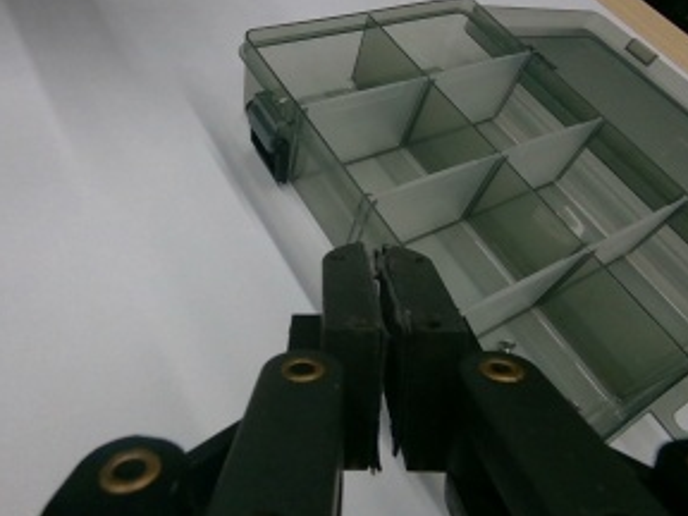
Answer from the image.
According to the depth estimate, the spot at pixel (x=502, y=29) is 10.2 in from the camera.
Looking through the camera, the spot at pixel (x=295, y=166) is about 8.3 in away.
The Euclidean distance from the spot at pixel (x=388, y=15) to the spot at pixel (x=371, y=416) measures 8.6 in.
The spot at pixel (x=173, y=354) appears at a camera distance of 6.8 in.
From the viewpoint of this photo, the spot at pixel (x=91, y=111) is 9.0 in away.
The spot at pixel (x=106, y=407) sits 6.3 in from the camera.
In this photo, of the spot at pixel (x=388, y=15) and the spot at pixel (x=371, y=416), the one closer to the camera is the spot at pixel (x=371, y=416).
